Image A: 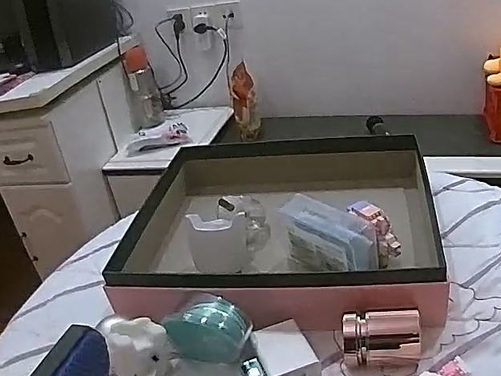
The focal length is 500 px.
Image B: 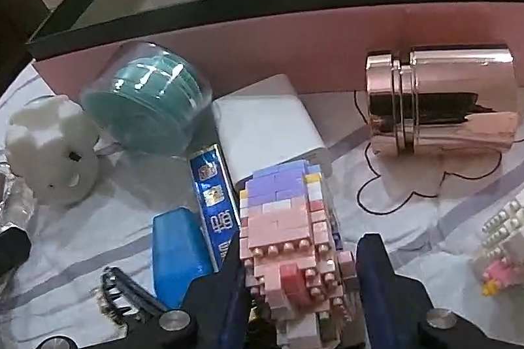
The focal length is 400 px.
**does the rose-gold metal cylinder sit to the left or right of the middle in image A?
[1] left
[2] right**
2

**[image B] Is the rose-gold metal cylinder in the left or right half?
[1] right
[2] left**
1

